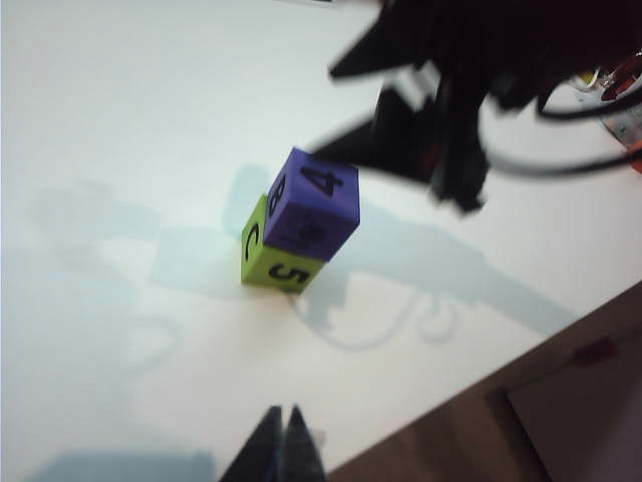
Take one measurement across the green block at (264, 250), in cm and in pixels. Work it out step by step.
Actual size ≈ 6.6 cm
Endpoints: (244, 228), (300, 291)
Size in pixels = sqrt((300 - 244)^2 + (291 - 228)^2) = 84 px
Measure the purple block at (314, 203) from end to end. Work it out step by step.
Actual size ≈ 6.6 cm
Endpoints: (299, 253), (328, 161)
Size in pixels = sqrt((328 - 299)^2 + (253 - 161)^2) = 96 px
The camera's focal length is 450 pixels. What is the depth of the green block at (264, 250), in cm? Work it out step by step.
Depth = focal length * actual size / size in pixels = 450 * 6.6 / 84 = 35.4 cm
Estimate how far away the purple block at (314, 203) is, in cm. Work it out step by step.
Depth = focal length * actual size / size in pixels = 450 * 6.6 / 96 = 30.9 cm
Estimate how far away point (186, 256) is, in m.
0.336
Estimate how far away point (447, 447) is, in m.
1.217
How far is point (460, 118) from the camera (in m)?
0.202
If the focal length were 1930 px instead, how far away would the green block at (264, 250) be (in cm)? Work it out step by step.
Depth = focal length * actual size / size in pixels = 1930 * 6.6 / 84 = 151.6 cm
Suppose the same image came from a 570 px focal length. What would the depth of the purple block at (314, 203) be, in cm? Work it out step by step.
Depth = focal length * actual size / size in pixels = 570 * 6.6 / 96 = 39.2 cm
